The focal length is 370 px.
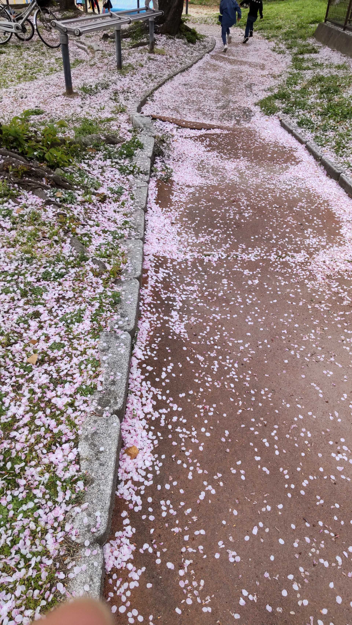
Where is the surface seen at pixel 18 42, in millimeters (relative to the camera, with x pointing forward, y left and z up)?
(13852, 5947, 10209)

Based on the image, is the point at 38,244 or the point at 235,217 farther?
the point at 235,217

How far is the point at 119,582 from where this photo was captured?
6.93 feet

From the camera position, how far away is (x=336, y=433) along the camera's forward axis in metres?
2.99

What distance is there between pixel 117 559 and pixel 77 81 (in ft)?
36.2

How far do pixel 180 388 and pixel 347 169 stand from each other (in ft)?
18.8

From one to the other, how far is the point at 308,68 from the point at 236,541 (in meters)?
14.8

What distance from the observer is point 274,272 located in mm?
4723

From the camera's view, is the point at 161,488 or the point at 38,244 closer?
the point at 161,488

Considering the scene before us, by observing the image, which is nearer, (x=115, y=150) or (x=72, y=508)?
(x=72, y=508)

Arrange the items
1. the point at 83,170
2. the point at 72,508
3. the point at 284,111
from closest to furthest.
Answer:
the point at 72,508 < the point at 83,170 < the point at 284,111

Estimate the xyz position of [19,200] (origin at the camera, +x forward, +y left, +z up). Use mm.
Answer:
(4293, 1837, 1313)

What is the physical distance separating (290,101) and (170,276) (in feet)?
27.3

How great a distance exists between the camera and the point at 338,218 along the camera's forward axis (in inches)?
227

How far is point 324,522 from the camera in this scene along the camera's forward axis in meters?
2.46

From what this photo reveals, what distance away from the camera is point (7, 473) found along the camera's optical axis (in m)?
2.23

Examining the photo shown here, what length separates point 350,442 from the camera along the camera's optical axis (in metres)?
2.94

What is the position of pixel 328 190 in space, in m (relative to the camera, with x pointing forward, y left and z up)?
(6.50, -2.71, 2.17)

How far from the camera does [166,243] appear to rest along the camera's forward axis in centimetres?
505

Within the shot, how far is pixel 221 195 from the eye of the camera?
6340mm

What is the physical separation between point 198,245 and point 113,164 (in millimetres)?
2084

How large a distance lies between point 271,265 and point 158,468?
3110mm

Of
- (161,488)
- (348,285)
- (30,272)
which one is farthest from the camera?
(348,285)
